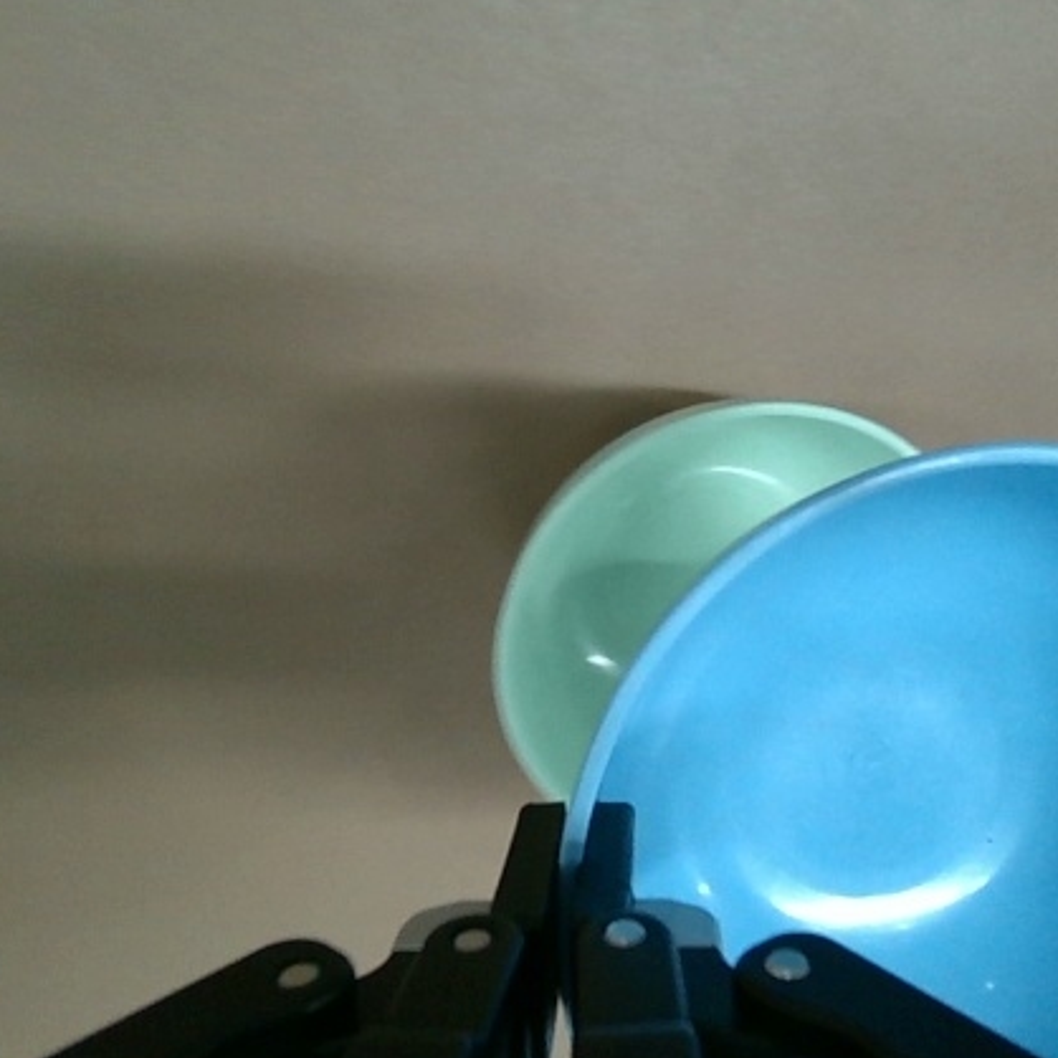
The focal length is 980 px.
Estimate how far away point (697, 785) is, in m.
0.177
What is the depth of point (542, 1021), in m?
0.129
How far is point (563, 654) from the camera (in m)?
0.269
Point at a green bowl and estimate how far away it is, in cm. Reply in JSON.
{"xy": [669, 568], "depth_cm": 28.2}
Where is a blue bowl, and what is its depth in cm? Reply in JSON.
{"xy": [1011, 758], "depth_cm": 18.3}
